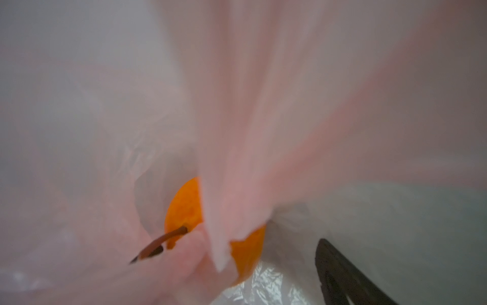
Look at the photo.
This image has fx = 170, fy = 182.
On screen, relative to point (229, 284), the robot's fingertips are higher.
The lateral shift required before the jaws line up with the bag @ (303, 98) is 54 mm right.
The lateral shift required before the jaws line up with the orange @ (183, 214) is 35 mm left.
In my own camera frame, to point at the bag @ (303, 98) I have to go up.
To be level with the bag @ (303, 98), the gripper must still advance 81 mm.
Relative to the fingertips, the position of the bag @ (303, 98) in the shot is higher.
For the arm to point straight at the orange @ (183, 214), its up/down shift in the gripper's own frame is 5 mm up.
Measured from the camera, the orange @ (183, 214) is 109 mm away.
